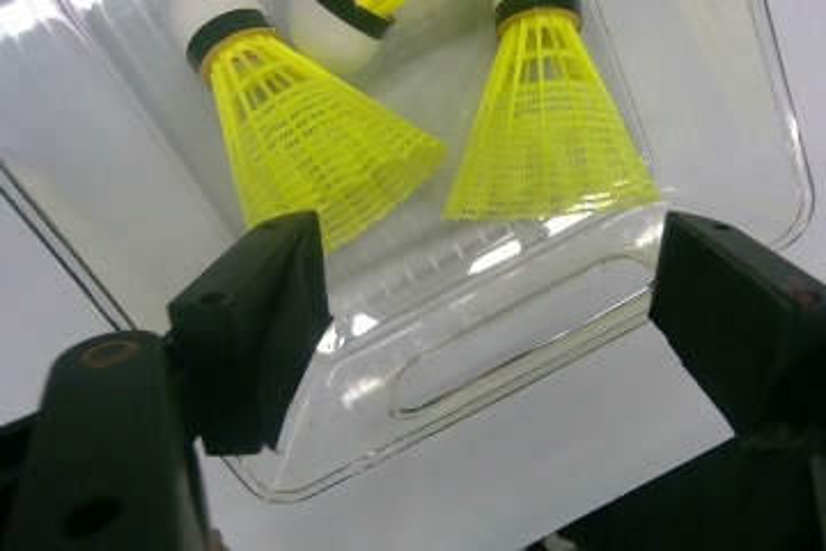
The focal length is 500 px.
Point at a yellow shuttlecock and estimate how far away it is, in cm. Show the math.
Pixel: (326, 154)
Opposite edges: (241, 202), (333, 75)
Size in pixels = √((333 − 241)² + (202 − 75)²) = 157 px
Real size ≈ 4.2 cm
Distance = focal length × real size ÷ size in pixels = 500 × 4.2 ÷ 157 = 13.4 cm
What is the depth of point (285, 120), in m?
0.130
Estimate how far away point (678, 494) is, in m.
0.288
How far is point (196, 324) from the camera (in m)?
0.073
